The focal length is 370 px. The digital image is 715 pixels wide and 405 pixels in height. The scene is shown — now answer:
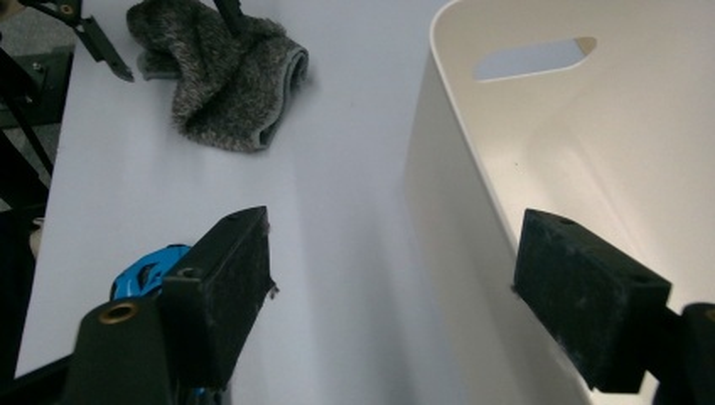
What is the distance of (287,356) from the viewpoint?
23.8 centimetres

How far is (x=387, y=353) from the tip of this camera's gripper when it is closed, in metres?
0.157

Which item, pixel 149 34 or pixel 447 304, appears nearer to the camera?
pixel 447 304

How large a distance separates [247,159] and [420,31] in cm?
22.5

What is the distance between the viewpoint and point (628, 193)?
275mm

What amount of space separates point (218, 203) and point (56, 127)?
3.983ft

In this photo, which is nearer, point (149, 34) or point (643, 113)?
point (643, 113)

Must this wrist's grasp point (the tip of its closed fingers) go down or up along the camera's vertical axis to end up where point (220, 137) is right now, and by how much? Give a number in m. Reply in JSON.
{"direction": "up", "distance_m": 0.062}

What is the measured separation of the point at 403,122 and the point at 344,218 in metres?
0.107

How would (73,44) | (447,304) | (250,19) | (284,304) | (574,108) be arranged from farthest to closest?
(73,44) > (250,19) > (574,108) > (284,304) > (447,304)

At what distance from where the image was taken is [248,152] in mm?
306

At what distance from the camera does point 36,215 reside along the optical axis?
40.5 centimetres

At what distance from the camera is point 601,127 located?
0.910 ft

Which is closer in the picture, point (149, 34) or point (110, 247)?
point (110, 247)

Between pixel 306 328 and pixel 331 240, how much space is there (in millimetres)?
65

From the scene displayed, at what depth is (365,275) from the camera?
263 mm

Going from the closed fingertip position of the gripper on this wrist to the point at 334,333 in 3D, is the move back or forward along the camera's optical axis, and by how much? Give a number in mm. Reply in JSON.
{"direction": "forward", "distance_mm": 133}

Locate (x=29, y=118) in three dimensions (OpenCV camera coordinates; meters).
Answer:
(-1.021, -0.265, 1.136)

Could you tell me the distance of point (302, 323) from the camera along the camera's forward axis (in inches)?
9.76

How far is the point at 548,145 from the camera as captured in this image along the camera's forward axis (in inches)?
11.84

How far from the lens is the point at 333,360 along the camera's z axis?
0.238m

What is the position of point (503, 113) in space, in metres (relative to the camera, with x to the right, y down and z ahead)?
(0.108, -0.066, 0.268)

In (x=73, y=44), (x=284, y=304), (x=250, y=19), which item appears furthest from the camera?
(x=73, y=44)

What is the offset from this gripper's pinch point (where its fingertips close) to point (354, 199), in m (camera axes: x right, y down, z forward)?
(-0.010, -0.011, 0.178)

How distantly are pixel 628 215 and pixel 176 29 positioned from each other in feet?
1.223

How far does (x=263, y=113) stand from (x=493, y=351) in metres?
0.247

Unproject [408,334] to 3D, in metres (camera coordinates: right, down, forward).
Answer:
(0.036, 0.088, 0.245)
